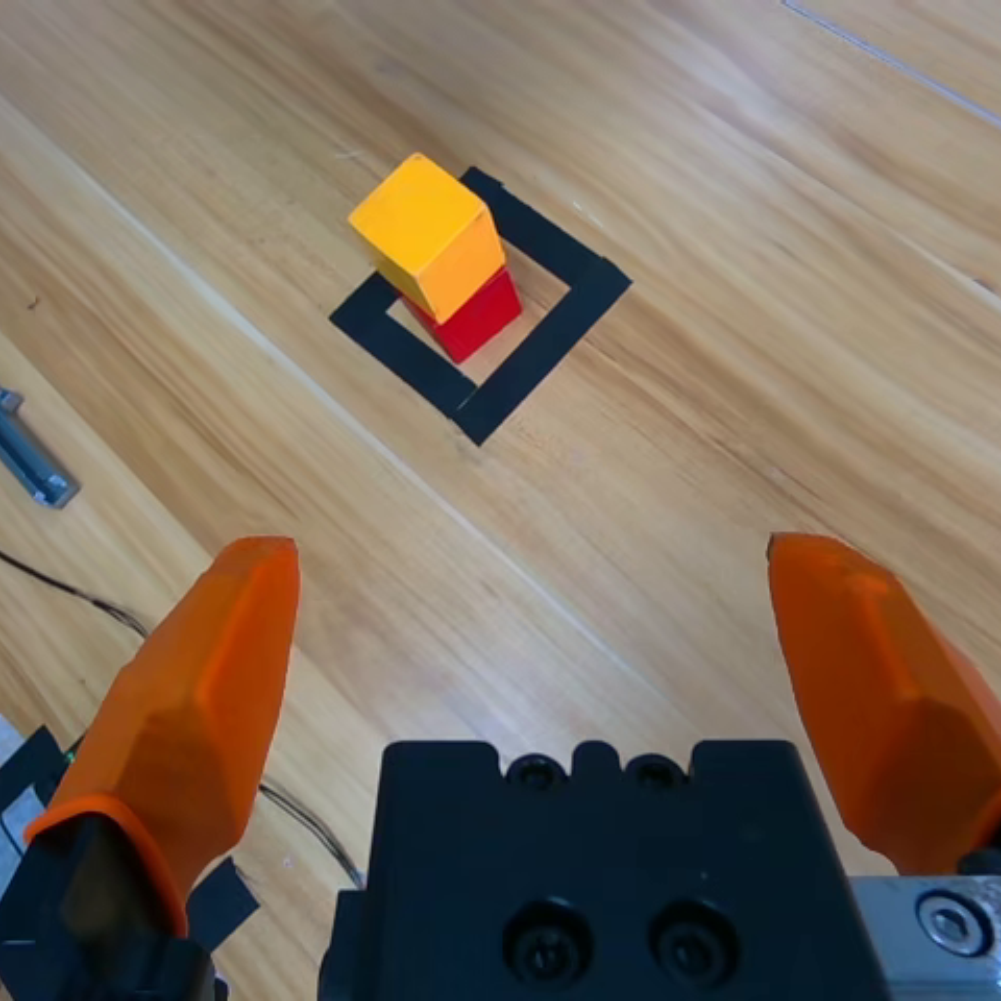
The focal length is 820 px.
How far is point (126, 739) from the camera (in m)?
0.09
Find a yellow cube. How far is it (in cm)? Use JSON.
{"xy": [430, 234], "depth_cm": 29.8}
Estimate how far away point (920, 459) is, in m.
0.33
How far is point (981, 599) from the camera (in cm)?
31.2
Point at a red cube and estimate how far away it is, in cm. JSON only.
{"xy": [495, 303], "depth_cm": 35.1}
